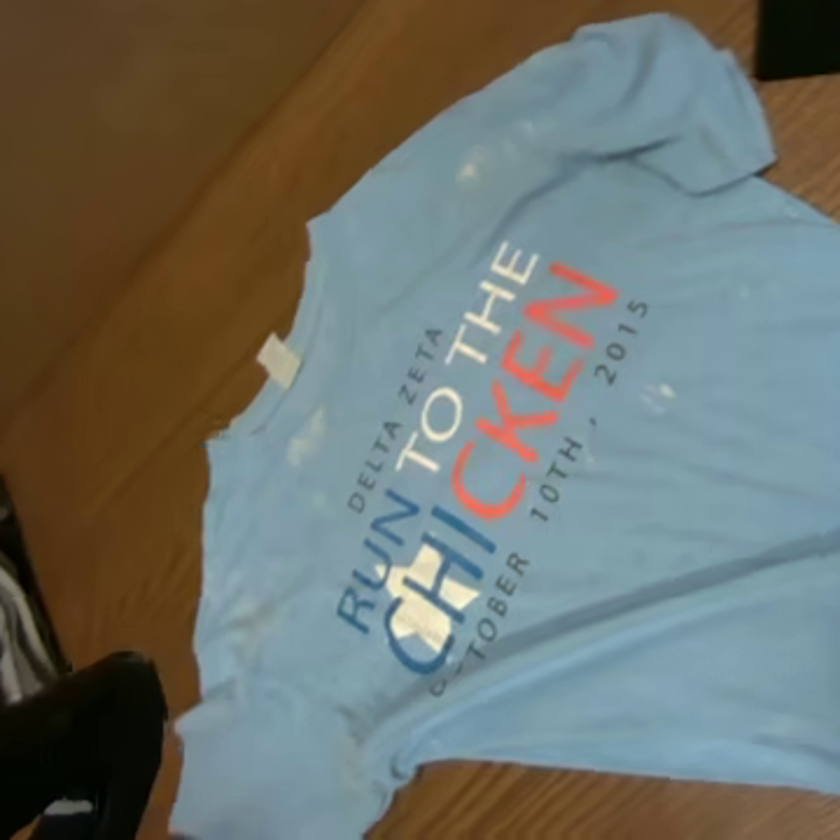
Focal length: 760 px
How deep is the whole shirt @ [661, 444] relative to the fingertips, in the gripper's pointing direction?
About 35.9 centimeters, forward only.
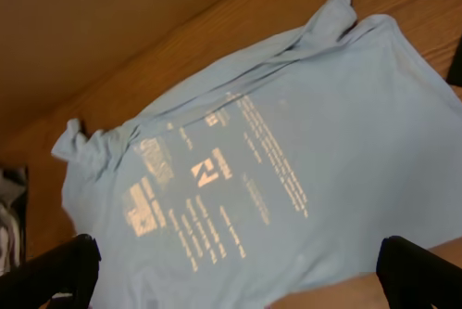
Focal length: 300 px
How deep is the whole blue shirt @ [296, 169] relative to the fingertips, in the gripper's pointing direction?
About 33.8 centimeters, forward only.
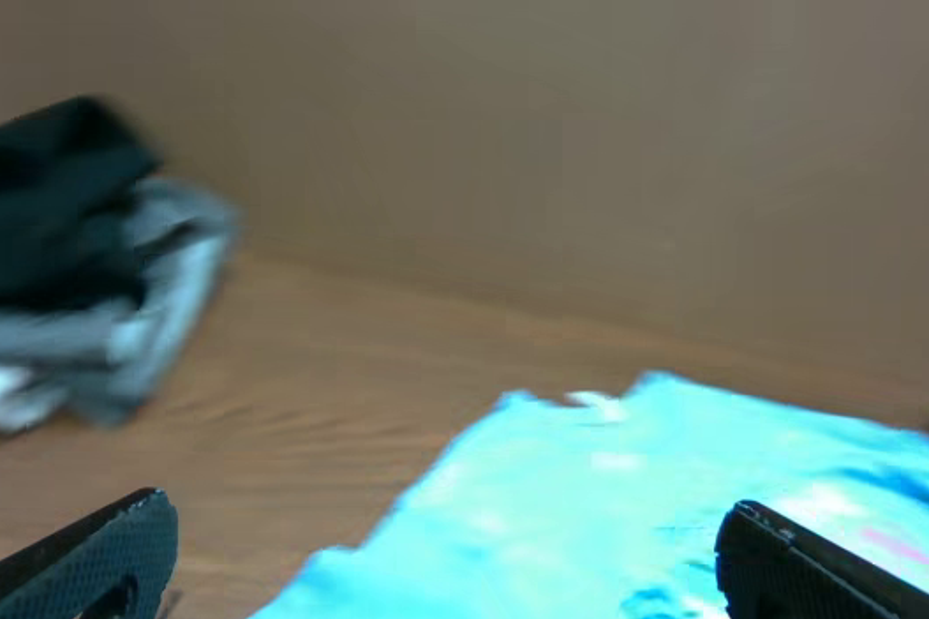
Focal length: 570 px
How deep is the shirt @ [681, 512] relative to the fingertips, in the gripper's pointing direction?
About 23.6 centimeters, forward only.
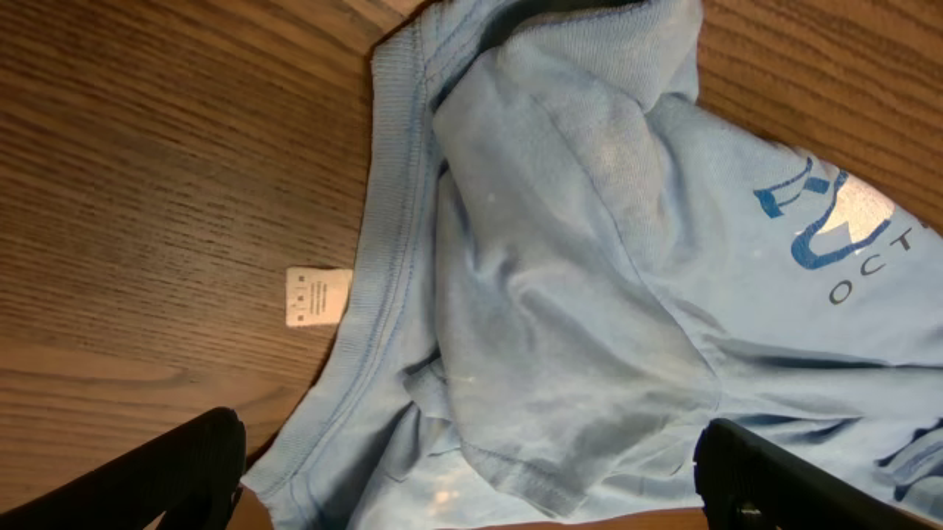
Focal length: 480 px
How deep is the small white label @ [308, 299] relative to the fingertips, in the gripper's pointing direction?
About 9.1 centimeters, forward only.
